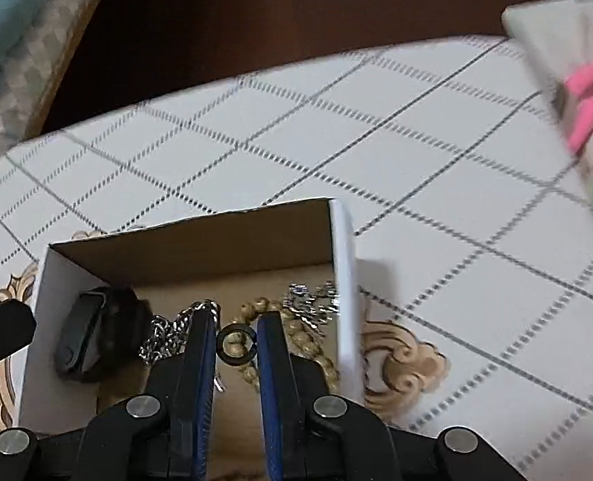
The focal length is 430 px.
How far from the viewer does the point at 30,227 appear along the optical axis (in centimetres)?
33.4

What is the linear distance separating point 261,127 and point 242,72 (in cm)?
76.3

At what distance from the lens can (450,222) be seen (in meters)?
0.245

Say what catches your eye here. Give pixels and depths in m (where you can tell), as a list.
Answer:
- black ring (236, 345)
- black band (90, 343)
- open white cardboard box (346, 278): 0.174 m
- table (481, 271): 0.229 m

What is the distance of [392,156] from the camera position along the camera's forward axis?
10.80 inches

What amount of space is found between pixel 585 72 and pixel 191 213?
60.8 cm

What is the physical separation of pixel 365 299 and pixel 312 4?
3.492ft

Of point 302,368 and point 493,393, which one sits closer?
point 302,368

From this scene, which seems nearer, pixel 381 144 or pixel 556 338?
pixel 556 338

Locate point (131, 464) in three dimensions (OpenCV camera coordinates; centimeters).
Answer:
(-2.6, 3.8, 6.1)

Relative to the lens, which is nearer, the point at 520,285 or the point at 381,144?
the point at 520,285

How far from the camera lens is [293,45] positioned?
996mm

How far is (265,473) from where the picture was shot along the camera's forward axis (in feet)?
0.685

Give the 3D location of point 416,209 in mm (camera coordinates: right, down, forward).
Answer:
(74, -18, 254)

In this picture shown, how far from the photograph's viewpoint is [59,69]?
56.5 cm

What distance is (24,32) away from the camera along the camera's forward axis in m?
0.506

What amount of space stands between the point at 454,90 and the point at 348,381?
0.749 feet

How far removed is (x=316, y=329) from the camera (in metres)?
0.235
